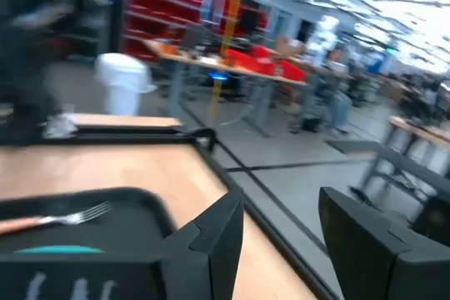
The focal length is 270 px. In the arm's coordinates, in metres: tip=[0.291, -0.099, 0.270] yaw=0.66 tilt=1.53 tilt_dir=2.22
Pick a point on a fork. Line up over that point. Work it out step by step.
Fork: at (13, 225)
Going straight down, the gripper lands: below the image
Gap right in the image ~ -0.285 m
Gap up in the image ~ 0.209 m
Image right, in the arm's axes = (cos(yaw), sin(yaw)) = (cos(0.66), sin(0.66)) = (0.790, 0.613)
Image up, in the arm's axes = (-sin(yaw), cos(yaw)) = (-0.613, 0.790)
Move = gap right * image right + gap up * image up = -0.285 * (0.790, 0.613) + 0.209 * (-0.613, 0.790) = (-0.353, -0.010) m
New position = tip + move = (0.291, -0.099) + (-0.353, -0.010) = (-0.062, -0.109) m
Distance to move = sqrt((-0.353)**2 + (-0.010)**2) = 0.353 m
Lined up to begin with (within 0.02 m)? 0.353 >= 0.02, so no
